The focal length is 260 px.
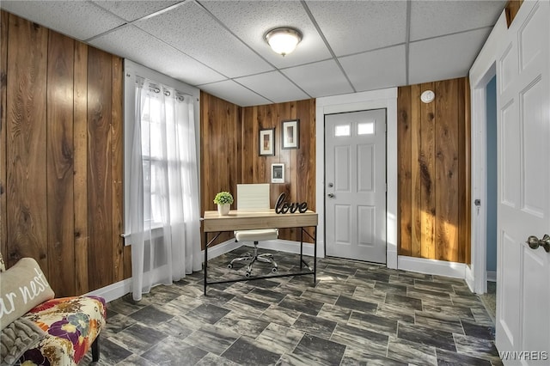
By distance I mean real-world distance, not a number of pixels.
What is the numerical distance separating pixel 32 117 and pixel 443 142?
165 inches

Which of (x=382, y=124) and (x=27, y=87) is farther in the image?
(x=382, y=124)

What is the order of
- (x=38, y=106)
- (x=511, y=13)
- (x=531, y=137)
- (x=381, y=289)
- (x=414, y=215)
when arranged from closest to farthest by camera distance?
1. (x=531, y=137)
2. (x=511, y=13)
3. (x=38, y=106)
4. (x=381, y=289)
5. (x=414, y=215)

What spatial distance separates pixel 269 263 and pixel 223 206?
1.30 metres

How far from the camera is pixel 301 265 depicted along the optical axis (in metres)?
3.48

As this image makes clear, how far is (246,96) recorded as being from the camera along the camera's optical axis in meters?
3.96

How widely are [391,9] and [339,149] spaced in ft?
7.08

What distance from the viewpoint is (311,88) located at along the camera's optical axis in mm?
3545

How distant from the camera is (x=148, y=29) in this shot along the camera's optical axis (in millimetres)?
2098

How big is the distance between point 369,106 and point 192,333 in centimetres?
343

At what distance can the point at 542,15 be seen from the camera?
3.85 ft

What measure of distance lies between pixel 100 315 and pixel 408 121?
3.81 meters

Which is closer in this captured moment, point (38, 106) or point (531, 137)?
point (531, 137)

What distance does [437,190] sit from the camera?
10.7ft

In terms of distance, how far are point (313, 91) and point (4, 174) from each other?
335 cm

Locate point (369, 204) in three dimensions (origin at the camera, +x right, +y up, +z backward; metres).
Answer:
(1.35, -0.30, -3.69)

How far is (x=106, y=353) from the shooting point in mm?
1818

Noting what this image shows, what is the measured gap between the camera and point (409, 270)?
3408mm

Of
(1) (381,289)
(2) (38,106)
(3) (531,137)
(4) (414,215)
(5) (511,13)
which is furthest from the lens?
(4) (414,215)

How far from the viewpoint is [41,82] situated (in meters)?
2.07

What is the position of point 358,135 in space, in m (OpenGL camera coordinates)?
(1.22, 0.69, -3.73)

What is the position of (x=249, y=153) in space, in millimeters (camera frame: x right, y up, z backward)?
(-448, 524, -4539)
